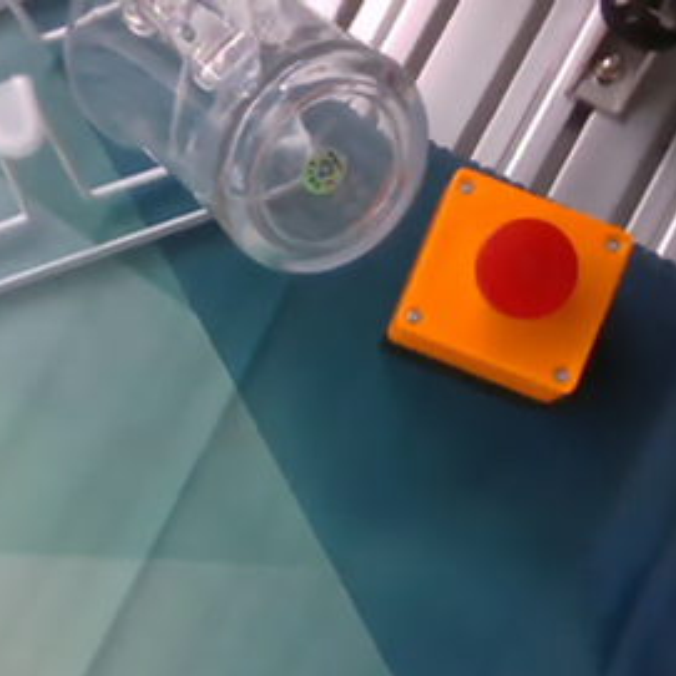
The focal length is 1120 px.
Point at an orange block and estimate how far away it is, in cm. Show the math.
Location: (515, 283)
Endpoints: (422, 252), (600, 323)
Apparent size = √((600 - 422)² + (323 - 252)²) = 192 px
Actual size ≈ 7.8 cm
Depth = focal length · actual size / apparent size = 1120 · 7.8 / 192 = 45.5 cm
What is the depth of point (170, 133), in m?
0.38
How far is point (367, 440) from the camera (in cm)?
52.1
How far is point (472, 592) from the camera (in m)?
0.52
